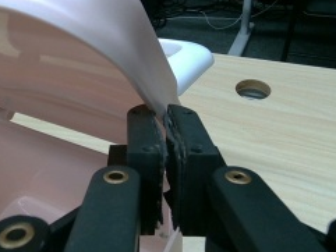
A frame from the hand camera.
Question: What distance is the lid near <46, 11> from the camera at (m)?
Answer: 0.070 m or so.

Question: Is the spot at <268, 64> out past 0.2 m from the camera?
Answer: yes

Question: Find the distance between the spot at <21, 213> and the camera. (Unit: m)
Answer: I'd say 0.332 m.

